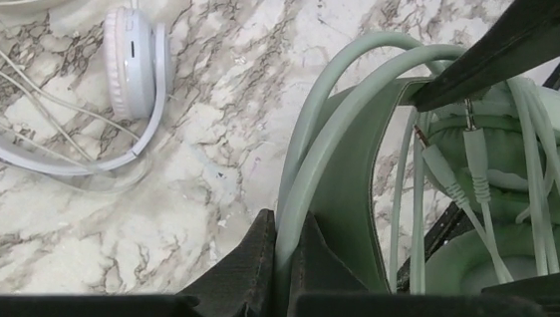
<question>How far does the camera sit from the point at <262, 91>?</question>
<answer>43.9 cm</answer>
<question>Of the two, the point at <279, 49> and the point at <143, 80>, which one is farther back?</question>
<answer>the point at <279, 49></answer>
<question>Which object has the greater depth, the point at <325, 251> or the point at <103, 257>?</question>
<answer>the point at <103, 257></answer>
<question>Find the depth of the point at <59, 177>.</question>
<answer>38.9 cm</answer>
<question>Find the depth of the point at <182, 202>.</question>
<answer>41.3 cm</answer>
